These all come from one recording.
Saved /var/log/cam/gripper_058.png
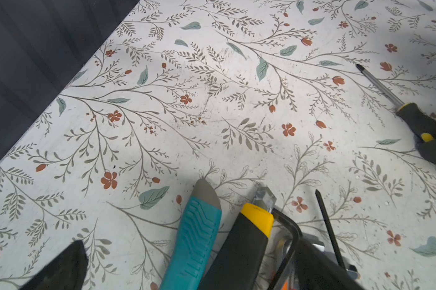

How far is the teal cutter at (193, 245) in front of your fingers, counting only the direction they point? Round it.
6 cm

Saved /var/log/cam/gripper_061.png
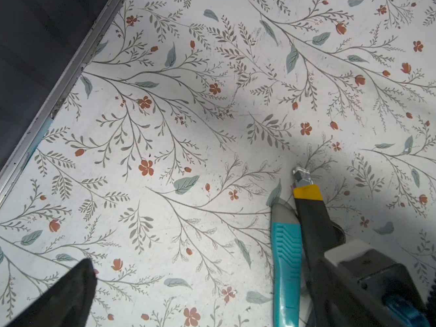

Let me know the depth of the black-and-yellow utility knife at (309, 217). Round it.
25 cm

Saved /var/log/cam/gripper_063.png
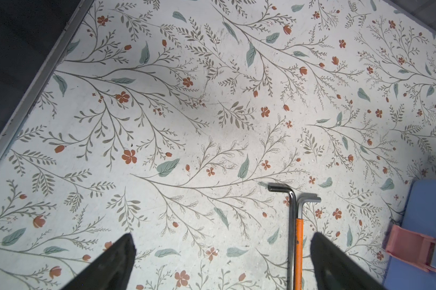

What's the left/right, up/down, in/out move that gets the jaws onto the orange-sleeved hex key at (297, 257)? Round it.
11 cm to the right, 17 cm down and 10 cm forward

